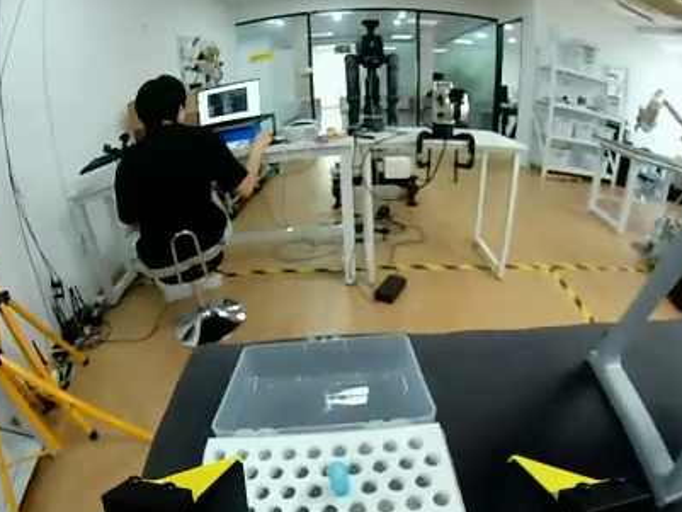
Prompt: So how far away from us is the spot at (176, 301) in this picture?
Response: 74.3 inches

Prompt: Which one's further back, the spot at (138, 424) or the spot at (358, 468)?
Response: the spot at (138, 424)

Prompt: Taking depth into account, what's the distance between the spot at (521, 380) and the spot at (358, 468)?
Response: 7.3 inches

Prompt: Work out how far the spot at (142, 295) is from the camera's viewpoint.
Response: 78.8 inches

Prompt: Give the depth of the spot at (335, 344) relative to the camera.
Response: 10.9 inches

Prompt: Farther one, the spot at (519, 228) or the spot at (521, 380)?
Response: the spot at (519, 228)

